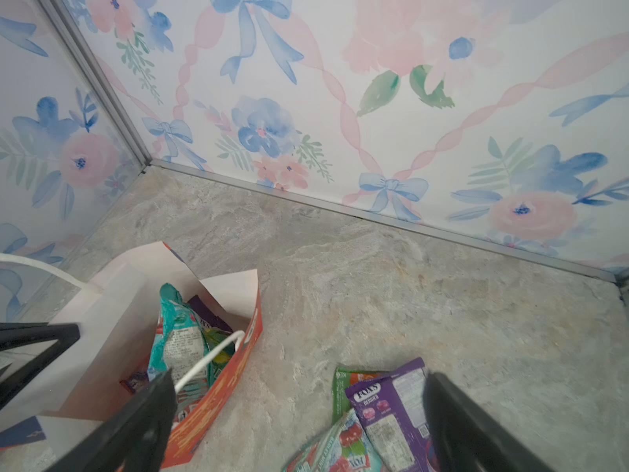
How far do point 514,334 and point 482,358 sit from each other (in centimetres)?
8.2

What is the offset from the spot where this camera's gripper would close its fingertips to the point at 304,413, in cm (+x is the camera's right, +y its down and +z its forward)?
(-1.1, 21.6, 33.2)

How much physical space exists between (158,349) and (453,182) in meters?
0.566

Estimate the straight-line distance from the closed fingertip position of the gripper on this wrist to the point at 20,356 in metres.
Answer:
0.271

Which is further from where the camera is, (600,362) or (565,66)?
(600,362)

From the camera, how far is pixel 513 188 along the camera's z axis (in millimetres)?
521

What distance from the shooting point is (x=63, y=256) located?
603 mm

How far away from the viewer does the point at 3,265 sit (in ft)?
1.632

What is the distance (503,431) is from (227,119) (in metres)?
0.642

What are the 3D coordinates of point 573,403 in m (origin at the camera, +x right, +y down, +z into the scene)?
(0.415, 0.251, 0.449)

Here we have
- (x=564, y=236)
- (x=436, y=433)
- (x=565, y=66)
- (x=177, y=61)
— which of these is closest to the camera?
(x=436, y=433)

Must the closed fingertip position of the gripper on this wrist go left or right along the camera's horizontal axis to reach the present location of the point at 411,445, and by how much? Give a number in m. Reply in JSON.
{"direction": "right", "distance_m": 0.142}

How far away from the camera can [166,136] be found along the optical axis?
678 mm

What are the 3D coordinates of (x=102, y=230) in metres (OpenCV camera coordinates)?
(-0.500, -0.012, 0.599)

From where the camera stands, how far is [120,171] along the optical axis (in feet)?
2.323

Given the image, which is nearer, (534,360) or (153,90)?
(534,360)

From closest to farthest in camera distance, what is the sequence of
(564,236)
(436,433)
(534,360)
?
(436,433), (534,360), (564,236)

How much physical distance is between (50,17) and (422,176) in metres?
0.777

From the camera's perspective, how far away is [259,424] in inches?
16.31

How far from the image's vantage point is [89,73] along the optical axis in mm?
560

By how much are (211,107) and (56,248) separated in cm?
47.8

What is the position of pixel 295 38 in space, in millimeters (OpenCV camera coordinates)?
(-32, -301, 430)

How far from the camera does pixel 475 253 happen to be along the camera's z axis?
591 mm

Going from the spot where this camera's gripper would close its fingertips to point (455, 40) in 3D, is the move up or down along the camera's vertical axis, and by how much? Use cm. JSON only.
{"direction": "up", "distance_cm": 30.6}

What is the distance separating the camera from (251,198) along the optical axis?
0.662 metres

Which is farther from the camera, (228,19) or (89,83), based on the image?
(89,83)

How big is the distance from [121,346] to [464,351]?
0.529 meters
